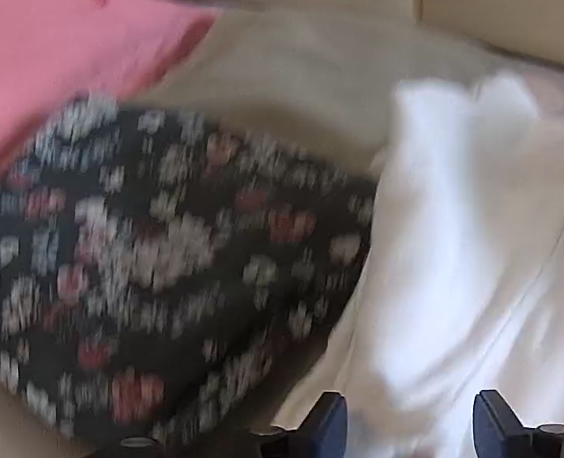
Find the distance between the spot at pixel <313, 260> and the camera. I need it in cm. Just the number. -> 33.8
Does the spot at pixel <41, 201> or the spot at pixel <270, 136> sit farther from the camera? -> spot at pixel <270, 136>
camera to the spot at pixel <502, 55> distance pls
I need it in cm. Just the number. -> 66.8
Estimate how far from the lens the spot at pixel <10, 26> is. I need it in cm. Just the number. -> 59.8
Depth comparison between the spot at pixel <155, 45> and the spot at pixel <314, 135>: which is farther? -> spot at pixel <155, 45>
